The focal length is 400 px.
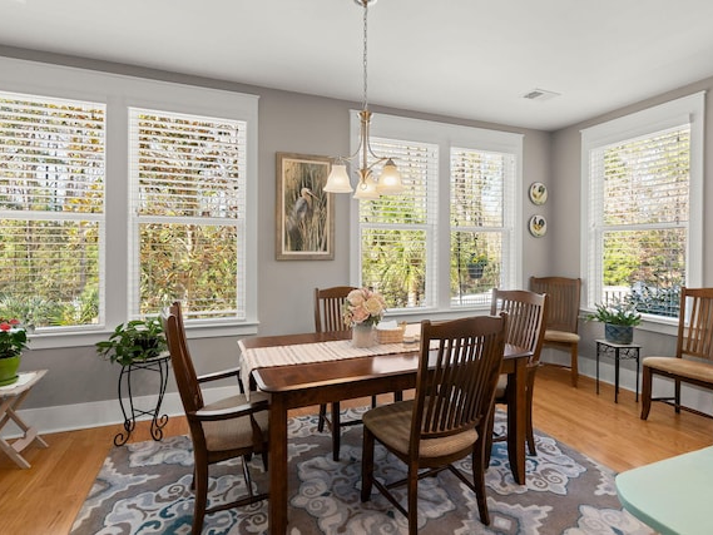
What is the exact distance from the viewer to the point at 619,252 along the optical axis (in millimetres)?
4228

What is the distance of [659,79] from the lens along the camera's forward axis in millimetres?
3429

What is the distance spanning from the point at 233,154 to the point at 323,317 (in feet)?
5.25

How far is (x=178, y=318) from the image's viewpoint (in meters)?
2.00

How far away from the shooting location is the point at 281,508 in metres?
1.72

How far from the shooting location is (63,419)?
9.65ft

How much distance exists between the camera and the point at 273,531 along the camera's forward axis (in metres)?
1.71

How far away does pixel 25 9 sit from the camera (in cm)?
234

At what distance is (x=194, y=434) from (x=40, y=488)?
130 centimetres

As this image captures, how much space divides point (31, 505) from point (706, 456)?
10.1ft

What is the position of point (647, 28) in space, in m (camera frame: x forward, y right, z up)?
(2.62, 1.87, 1.54)

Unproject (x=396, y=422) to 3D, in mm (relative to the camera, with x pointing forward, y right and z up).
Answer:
(2052, 202, -793)

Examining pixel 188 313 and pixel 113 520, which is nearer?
pixel 113 520

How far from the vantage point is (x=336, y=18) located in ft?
8.08

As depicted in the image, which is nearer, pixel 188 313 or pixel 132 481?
pixel 132 481

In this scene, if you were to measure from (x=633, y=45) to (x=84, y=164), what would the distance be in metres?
4.07

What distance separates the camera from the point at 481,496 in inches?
78.1

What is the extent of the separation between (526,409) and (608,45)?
2.57m

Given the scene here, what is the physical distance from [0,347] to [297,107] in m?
2.83

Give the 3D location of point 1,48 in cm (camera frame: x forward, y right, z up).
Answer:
(275, -249, 154)

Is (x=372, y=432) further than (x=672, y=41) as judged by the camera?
No
